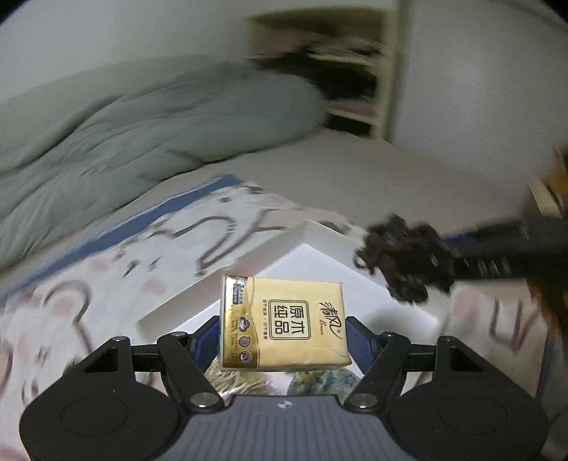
### What distance separates the spot at pixel (124, 239) from the camera?
a) 6 cm b) 23 cm c) 12 cm d) 46 cm
d

### I need the actual distance from the spot at pixel (232, 30) to the spot at pixel (266, 145), not the on-screen one.
a) 84 cm b) 135 cm
a

### what depth is the spot at pixel (232, 30) at
a) 166 cm b) 113 cm c) 355 cm d) 243 cm
b

### How far away does the spot at pixel (278, 39) sit from the point where this was shot?
a) 74 cm b) 115 cm
b

### The spot at pixel (326, 342) — depth?
a) 20 cm b) 5 cm c) 8 cm d) 13 cm
d

### What distance is the spot at pixel (266, 145) from the camera at?
a) 50 cm b) 91 cm
b

